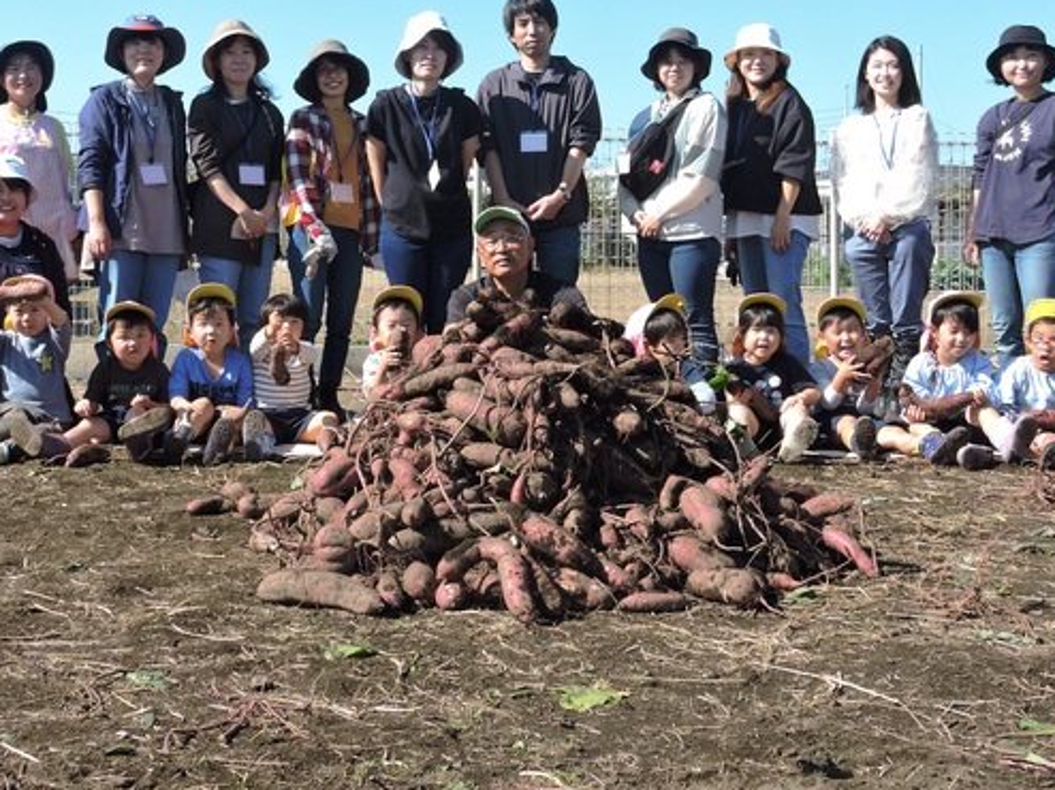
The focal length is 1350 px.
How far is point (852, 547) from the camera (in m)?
4.766
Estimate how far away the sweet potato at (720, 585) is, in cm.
432.0
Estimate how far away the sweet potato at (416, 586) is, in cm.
430.3
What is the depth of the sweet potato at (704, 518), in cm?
459.0
